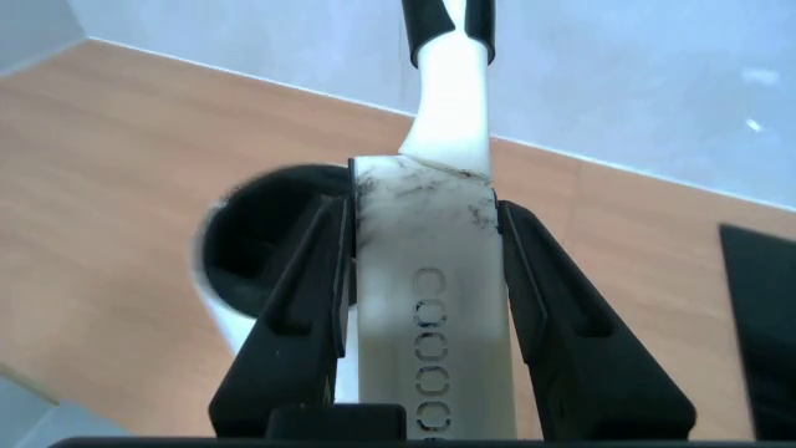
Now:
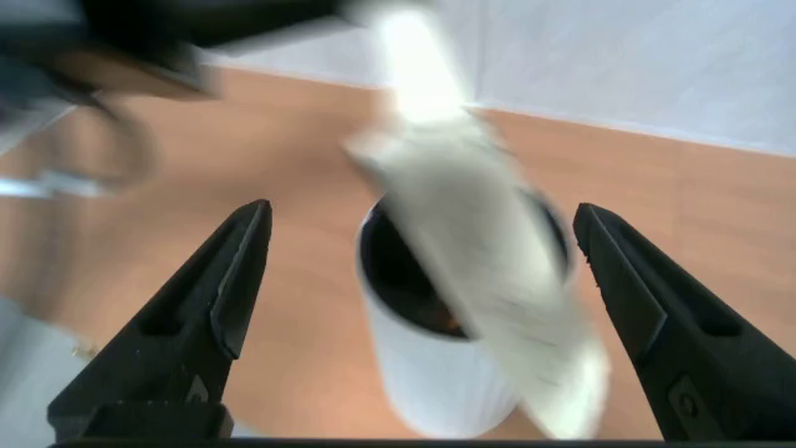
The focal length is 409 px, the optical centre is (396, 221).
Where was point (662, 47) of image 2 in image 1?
[562, 71]
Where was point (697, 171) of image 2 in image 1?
[593, 189]
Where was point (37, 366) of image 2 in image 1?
out of view
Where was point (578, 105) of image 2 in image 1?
[493, 120]
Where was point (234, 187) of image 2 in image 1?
[147, 177]
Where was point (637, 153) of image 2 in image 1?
[543, 170]
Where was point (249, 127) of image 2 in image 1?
[176, 119]
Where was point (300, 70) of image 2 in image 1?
[234, 67]
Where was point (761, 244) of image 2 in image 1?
[636, 259]
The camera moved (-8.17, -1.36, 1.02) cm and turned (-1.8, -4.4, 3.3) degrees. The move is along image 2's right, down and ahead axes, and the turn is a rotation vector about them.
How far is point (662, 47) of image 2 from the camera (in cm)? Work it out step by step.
In image 1: (562, 71)
Lens distortion: small
Corrected for the turn = (562, 71) rotated by (1.8, 4.4, -3.3) degrees = (592, 40)
Parallax in x = 592 - 662 = -70 px
Pixels from centre = 592 - 396 = 196 px
Depth = (focal length · move right - pixels from centre · move ahead) / parallax = (409 · (-8.17) - 196 · 1.02) / (-70) = (-3341.53 - 199.92) / (-70) = -3541.45 / (-70) = 50.6 cm
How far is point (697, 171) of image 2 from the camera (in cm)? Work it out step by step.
In image 1: (593, 189)
Lens distortion: small
Corrected for the turn = (593, 189) rotated by (1.8, 4.4, -3.3) degrees = (631, 162)
Parallax in x = 631 - 697 = -66 px
Pixels from centre = 631 - 396 = 235 px
Depth = (focal length · move right - pixels from centre · move ahead) / parallax = (409 · (-8.17) - 235 · 1.02) / (-66) = (-3341.53 - 239.7) / (-66) = -3581.23 / (-66) = 54.3 cm
